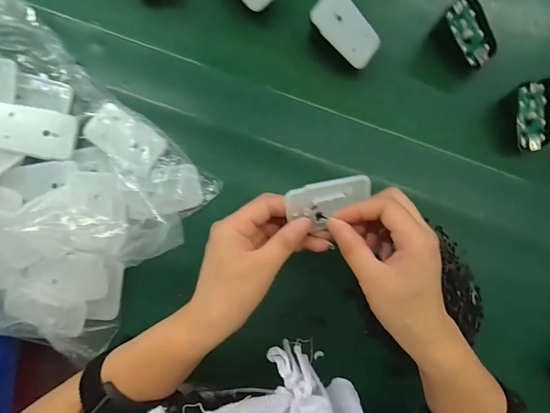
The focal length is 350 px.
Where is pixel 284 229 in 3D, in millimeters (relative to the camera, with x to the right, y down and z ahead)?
(9, 19, 274)

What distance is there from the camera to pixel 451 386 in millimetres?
240

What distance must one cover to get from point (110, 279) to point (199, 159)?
13.8 cm

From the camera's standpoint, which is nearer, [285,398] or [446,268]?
[285,398]

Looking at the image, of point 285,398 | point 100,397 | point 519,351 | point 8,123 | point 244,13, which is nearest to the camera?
point 285,398

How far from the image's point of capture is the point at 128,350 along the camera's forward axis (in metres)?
0.265

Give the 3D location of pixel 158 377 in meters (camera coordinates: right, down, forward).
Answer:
(-0.083, 0.123, 0.249)

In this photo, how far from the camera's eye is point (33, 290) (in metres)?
0.332

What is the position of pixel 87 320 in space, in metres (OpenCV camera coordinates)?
(-0.169, 0.105, 0.327)

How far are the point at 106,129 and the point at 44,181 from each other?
7.2 centimetres

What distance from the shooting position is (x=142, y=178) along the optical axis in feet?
1.061

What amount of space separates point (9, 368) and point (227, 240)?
52.0 cm

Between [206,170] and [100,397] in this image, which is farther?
[206,170]

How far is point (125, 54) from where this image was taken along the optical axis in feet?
1.203

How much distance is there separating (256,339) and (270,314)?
3.5 cm

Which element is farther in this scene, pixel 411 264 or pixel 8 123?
pixel 8 123

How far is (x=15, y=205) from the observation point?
33.1cm

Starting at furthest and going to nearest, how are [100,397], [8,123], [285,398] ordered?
[8,123]
[100,397]
[285,398]

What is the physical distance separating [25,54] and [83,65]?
55mm

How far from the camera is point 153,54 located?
0.375m

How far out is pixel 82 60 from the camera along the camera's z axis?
0.350m

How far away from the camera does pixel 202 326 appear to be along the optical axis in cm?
24.0

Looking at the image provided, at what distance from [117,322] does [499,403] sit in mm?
337
